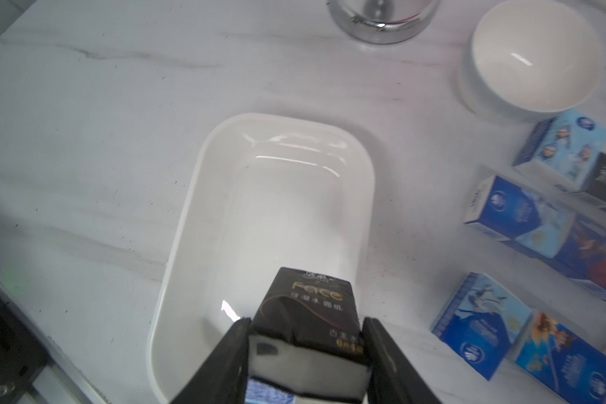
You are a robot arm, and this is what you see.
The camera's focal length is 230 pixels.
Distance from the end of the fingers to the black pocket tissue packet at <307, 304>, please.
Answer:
Roughly 10 mm.
